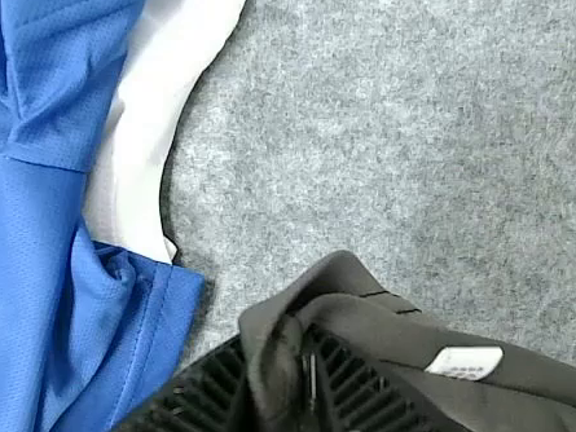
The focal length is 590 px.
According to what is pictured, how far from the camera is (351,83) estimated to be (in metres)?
0.224

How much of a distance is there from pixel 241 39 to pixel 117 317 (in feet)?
0.365

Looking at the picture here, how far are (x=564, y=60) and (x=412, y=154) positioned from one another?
0.212ft

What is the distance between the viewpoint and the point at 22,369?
0.633 ft

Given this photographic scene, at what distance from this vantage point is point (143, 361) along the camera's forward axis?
21.9 centimetres

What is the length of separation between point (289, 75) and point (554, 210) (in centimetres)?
11.3

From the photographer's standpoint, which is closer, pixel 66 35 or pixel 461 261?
pixel 66 35

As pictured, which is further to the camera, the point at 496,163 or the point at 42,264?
the point at 496,163

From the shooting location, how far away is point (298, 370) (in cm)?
12.6

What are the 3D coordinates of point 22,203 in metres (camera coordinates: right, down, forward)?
(-0.083, -0.004, 0.189)

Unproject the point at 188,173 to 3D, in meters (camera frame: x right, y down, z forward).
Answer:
(-0.039, -0.016, 0.232)

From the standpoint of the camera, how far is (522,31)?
8.52 inches

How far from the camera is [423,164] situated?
0.734 ft

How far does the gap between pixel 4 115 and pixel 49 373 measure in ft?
0.285

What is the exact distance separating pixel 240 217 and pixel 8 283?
0.272ft

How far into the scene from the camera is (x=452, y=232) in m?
0.225

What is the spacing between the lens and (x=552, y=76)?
0.711 feet

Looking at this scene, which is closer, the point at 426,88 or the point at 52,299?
the point at 52,299

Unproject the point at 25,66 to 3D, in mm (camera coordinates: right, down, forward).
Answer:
(-78, -44, 180)

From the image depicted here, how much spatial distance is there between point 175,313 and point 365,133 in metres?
0.099

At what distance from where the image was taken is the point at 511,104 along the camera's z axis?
21.9 centimetres
